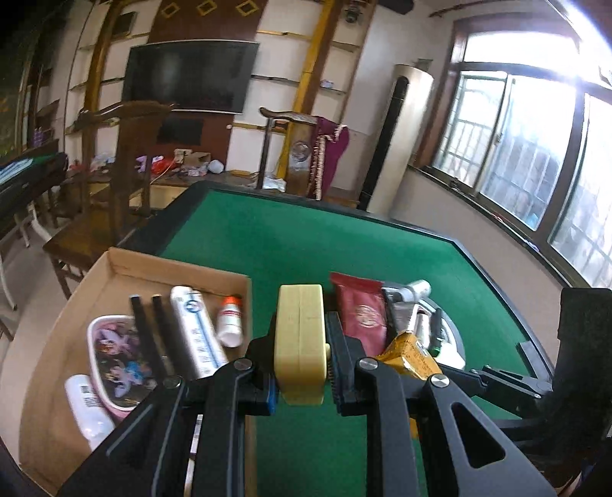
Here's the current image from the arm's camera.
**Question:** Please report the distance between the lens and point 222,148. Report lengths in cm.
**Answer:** 190.9 cm

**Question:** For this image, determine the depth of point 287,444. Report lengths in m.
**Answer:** 0.170 m

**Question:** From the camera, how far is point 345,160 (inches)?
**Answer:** 83.3 in

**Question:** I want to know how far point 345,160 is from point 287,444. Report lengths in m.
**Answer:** 2.275 m

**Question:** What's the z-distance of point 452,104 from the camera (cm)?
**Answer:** 147.8 cm

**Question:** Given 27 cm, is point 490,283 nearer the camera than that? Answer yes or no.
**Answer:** no

